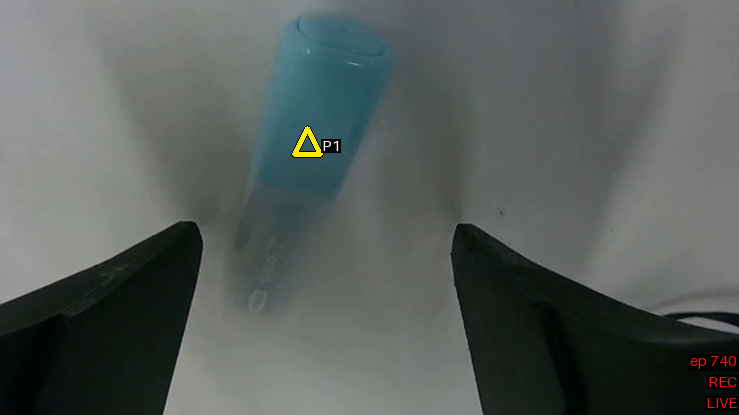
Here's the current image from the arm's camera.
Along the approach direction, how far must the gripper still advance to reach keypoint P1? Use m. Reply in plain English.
Something like 0.005 m.
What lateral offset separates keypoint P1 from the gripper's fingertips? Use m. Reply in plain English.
It's 0.003 m to the left.
